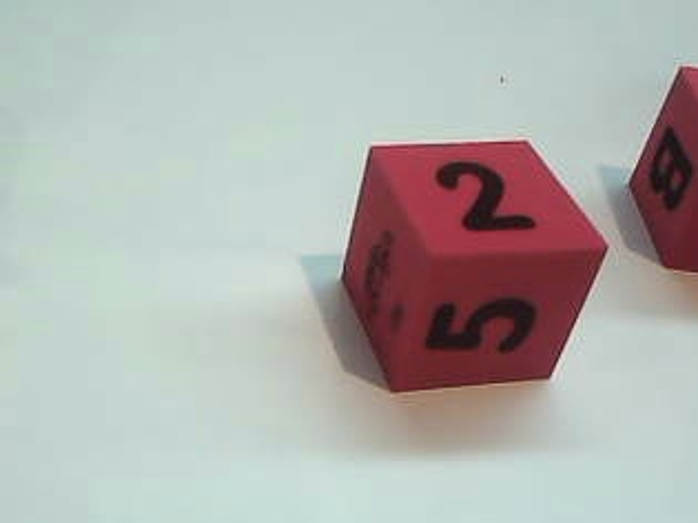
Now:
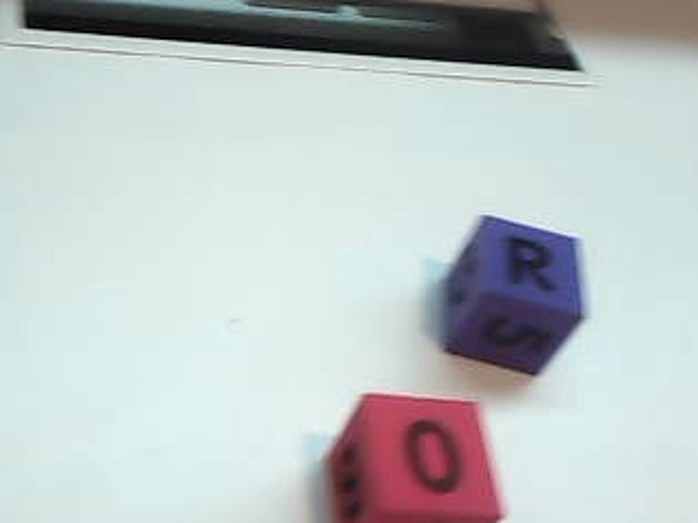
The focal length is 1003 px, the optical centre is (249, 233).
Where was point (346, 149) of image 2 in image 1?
out of view
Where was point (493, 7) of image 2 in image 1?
out of view
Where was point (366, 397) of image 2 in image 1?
[685, 70]
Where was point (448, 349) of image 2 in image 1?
out of view
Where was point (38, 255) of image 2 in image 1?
[293, 22]
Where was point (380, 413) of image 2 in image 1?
out of view
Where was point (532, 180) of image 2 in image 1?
out of view
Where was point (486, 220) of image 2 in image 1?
out of view
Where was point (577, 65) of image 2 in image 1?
out of view
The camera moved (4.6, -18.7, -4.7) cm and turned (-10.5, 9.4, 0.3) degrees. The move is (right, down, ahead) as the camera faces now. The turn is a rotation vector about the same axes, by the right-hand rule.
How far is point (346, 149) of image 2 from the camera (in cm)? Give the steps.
Match in image 1: out of view, so can't triangulate
Depth ≈ 57.7 cm
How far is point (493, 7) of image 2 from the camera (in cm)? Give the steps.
Match in image 1: out of view, so can't triangulate
Depth ≈ 71.7 cm
